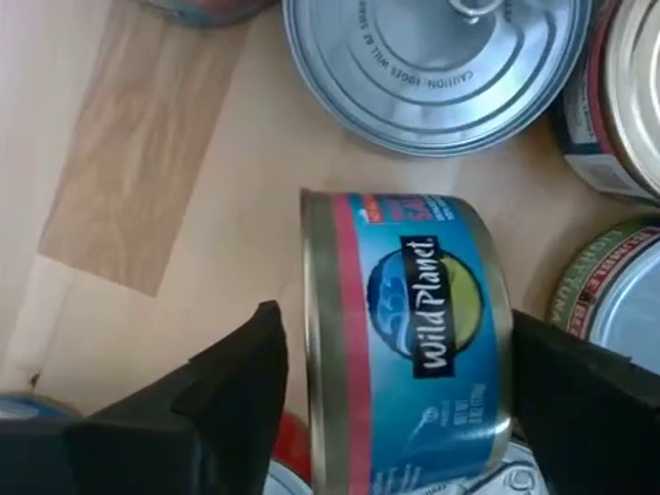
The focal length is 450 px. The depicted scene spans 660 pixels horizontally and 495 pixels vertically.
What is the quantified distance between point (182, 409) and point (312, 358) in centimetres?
3.4

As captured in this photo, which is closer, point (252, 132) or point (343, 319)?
point (343, 319)

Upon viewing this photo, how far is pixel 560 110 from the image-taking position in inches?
5.77

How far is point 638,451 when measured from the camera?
0.058 metres

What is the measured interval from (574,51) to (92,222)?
0.172m

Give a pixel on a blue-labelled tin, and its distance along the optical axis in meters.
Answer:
(409,358), 0.090 meters

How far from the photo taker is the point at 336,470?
91 mm

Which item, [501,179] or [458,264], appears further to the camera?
[501,179]

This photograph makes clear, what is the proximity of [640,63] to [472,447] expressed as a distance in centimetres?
11.3

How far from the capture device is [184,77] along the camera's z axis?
162 mm

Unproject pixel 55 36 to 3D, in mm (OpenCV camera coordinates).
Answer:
(-96, -74, 161)

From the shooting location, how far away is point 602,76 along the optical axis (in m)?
0.121

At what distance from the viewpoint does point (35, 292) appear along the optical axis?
174 mm

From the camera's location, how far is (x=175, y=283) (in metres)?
0.173

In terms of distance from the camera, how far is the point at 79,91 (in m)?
0.164

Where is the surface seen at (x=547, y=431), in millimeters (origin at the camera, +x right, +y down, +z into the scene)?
(41, 34, 81)

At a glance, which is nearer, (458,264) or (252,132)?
(458,264)
